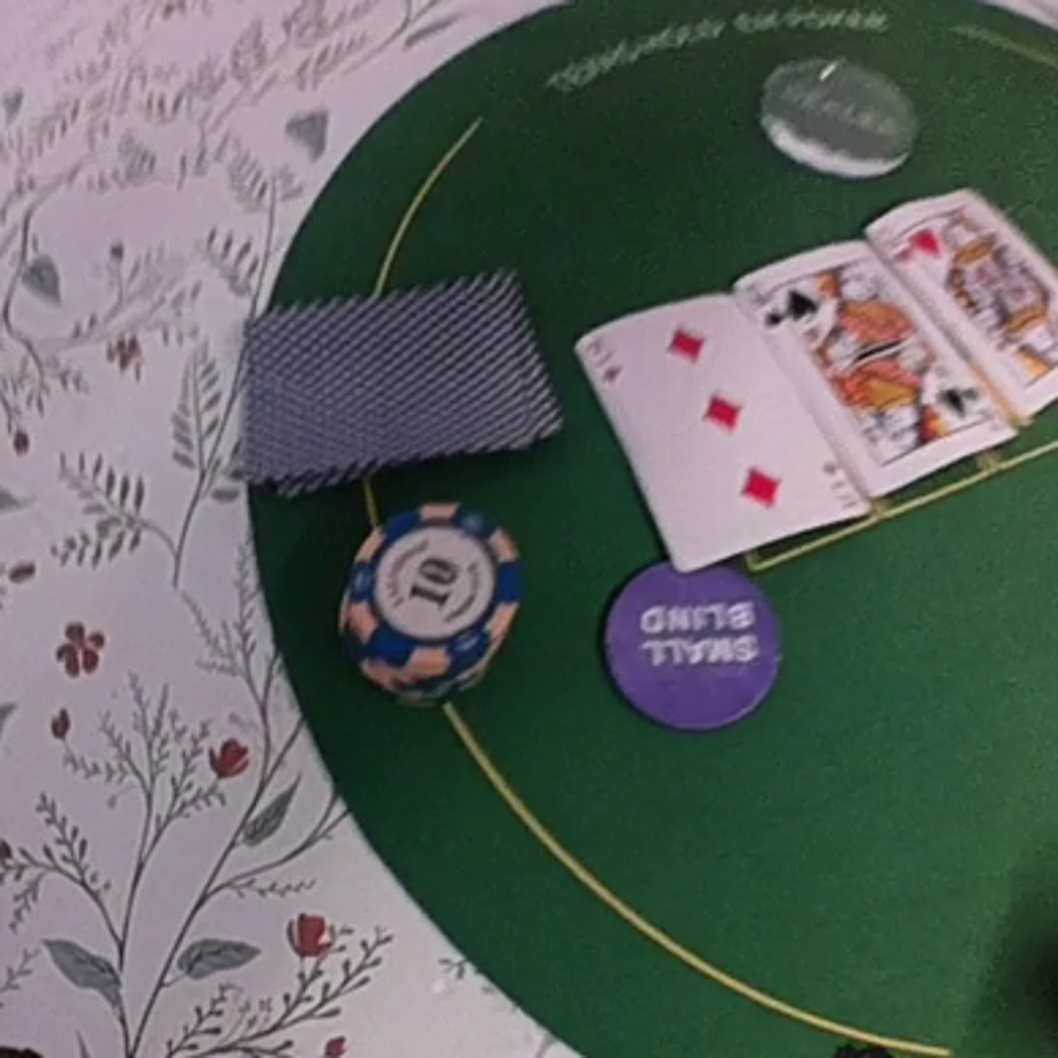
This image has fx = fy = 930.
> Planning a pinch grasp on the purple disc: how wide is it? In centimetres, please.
About 4.7 centimeters
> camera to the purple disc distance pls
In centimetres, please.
About 23.9 centimeters
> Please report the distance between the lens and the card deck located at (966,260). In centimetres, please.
About 26.7 centimeters
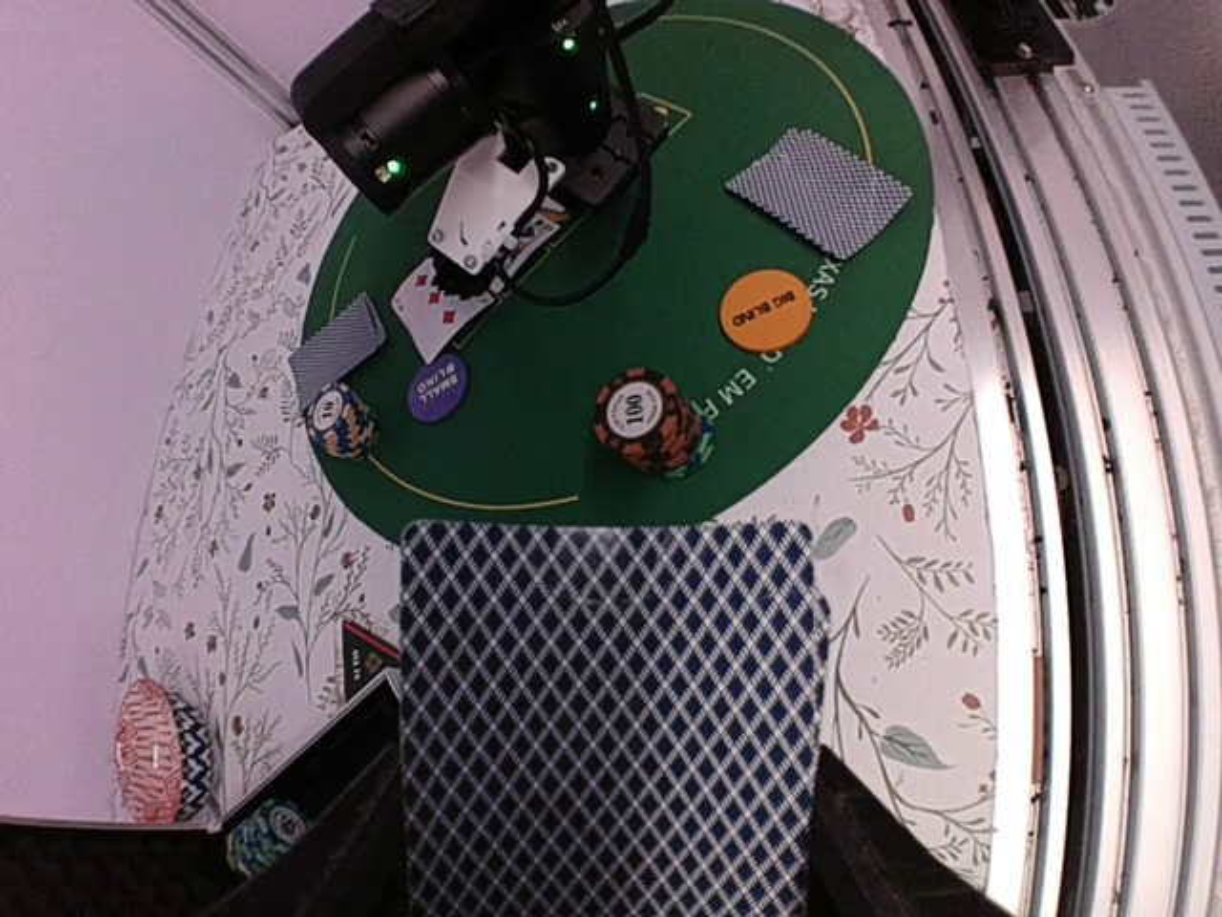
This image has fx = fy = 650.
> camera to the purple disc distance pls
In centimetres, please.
About 40.1 centimeters
